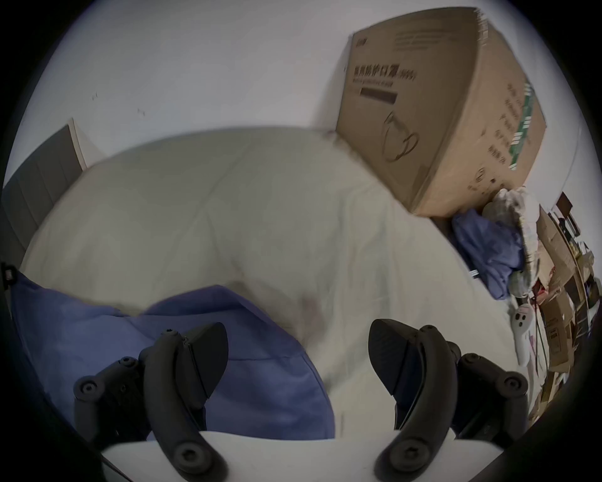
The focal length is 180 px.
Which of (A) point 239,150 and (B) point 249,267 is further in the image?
(A) point 239,150

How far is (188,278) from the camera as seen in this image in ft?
0.564

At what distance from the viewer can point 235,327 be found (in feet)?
0.440

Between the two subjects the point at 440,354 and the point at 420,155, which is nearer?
the point at 440,354

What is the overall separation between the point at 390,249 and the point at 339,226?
0.083 metres

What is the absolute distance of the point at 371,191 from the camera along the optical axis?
343mm

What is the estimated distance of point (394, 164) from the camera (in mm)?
355

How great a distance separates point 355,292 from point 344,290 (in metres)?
0.014

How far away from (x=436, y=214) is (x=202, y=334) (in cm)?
44.9

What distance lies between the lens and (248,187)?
0.296 m

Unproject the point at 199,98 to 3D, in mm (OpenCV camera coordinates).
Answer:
(-427, -600, 507)

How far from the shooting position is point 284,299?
17.4 centimetres

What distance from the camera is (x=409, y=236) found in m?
0.266

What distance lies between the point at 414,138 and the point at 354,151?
252mm

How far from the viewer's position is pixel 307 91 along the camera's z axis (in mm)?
573

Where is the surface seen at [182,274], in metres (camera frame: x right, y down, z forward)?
(-0.137, 0.038, 0.173)

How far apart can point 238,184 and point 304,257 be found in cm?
19.2

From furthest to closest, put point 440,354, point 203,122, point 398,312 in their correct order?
point 203,122 → point 398,312 → point 440,354

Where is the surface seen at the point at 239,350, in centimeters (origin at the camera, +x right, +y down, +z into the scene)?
(-5.0, 8.8, 12.2)

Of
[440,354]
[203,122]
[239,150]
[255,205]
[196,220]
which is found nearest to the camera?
[440,354]

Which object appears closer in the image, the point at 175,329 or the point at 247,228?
the point at 175,329

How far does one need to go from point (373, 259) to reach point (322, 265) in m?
0.072

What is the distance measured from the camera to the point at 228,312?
14.2 cm
